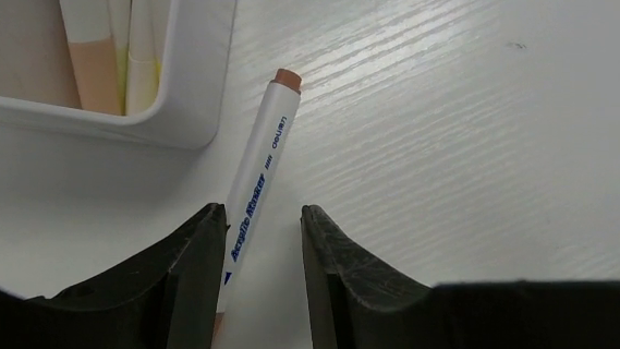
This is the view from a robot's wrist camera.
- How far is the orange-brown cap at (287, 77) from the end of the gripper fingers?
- Approximately 5.2 centimeters.
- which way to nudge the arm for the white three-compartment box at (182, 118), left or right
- Left.
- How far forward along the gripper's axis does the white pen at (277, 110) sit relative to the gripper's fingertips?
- Approximately 3.8 centimeters.
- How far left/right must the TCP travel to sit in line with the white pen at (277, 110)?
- Right 0.6 centimeters.
